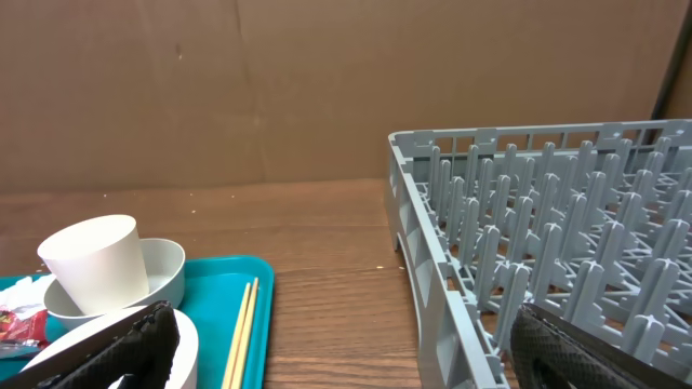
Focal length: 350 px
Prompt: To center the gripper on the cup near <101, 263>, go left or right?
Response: Left, as far as I can tell.

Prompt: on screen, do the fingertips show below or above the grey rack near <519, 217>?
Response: In the camera image, the fingertips are below the grey rack near <519, 217>.

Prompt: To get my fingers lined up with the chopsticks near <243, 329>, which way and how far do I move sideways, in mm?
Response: Best guess: 91 millimeters left.

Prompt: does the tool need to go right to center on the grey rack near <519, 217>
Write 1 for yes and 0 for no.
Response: 1

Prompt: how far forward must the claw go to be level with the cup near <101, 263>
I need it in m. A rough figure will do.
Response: That'd be 0.17 meters.

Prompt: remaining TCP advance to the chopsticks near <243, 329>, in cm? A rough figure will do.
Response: I'd say 16 centimeters.

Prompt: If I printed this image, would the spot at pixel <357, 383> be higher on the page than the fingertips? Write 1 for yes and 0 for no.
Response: 0.

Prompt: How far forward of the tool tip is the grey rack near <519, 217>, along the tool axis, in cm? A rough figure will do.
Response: That'd be 24 centimeters.

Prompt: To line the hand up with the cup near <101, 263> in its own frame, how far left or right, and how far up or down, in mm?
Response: The alignment correction needed for the cup near <101, 263> in the gripper frame is 209 millimeters left and 108 millimeters down.

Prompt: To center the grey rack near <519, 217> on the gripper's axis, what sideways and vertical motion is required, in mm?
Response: It's 174 millimeters right and 96 millimeters down in the gripper's frame.

